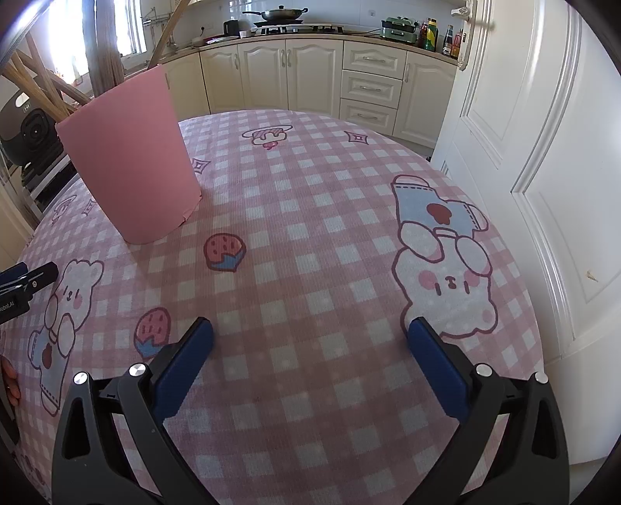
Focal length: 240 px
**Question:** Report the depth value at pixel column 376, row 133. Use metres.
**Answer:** 0.227 m

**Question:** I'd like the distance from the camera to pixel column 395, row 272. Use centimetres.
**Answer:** 12.9 cm

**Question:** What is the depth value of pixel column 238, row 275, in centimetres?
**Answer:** 12.9 cm

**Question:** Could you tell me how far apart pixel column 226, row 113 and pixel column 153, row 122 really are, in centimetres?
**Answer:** 21.4 cm

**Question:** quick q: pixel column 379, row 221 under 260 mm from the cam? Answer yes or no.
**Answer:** Yes

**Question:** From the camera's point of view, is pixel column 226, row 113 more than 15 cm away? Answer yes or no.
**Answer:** Yes

